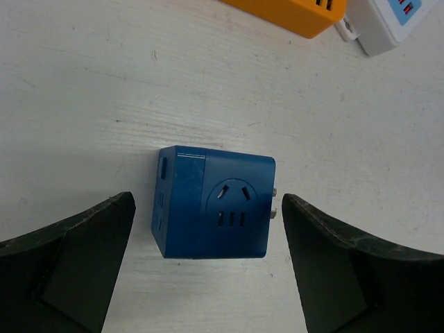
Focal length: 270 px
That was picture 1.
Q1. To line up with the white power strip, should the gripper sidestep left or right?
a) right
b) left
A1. a

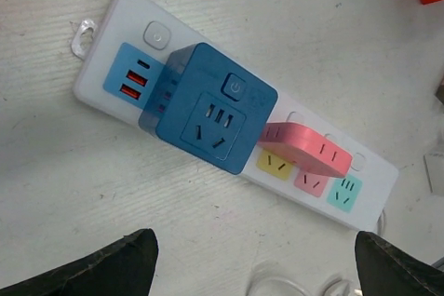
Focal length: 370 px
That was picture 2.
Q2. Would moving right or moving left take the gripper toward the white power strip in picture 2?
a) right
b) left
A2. a

